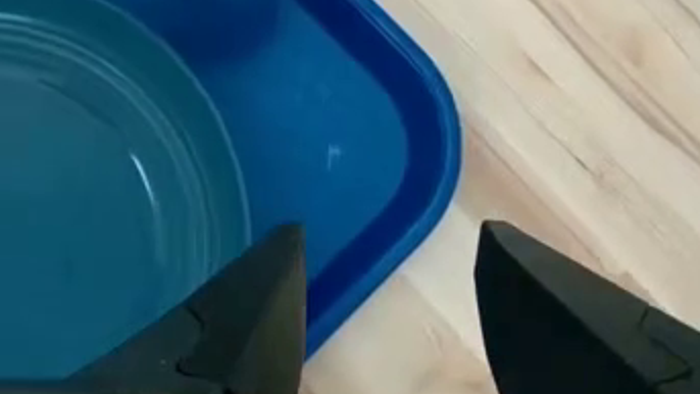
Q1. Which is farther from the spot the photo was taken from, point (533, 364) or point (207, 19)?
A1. point (207, 19)

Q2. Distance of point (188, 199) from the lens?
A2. 29.6 centimeters

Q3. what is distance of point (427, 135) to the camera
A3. 32.2 centimeters

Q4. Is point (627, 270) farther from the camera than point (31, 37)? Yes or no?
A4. yes

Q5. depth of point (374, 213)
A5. 32.4 centimeters

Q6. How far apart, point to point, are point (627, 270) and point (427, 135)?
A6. 12.3 centimeters

